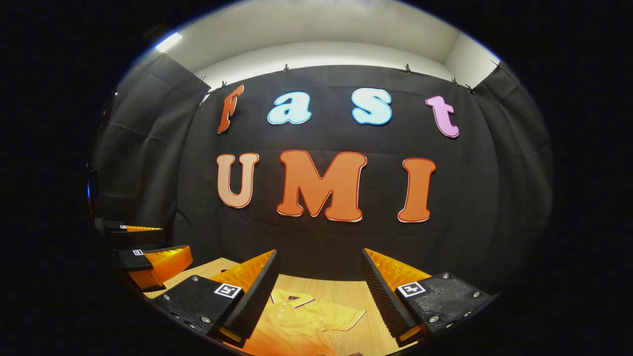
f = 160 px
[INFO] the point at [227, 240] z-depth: 27.5in.
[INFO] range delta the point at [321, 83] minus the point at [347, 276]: 4.2in.
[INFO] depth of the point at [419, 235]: 22.0in.
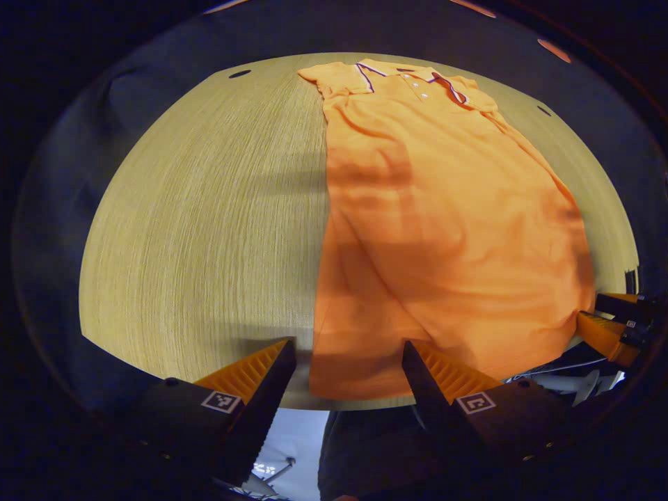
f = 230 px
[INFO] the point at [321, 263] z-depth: 6.1in.
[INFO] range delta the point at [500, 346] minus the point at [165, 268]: -1.5in.
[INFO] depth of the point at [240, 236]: 6.6in.
